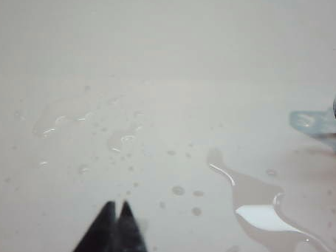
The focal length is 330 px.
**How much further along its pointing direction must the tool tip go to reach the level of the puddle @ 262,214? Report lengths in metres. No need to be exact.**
Looks like 0.09 metres.

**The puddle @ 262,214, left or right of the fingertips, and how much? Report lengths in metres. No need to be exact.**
Maybe 0.08 metres to the right.

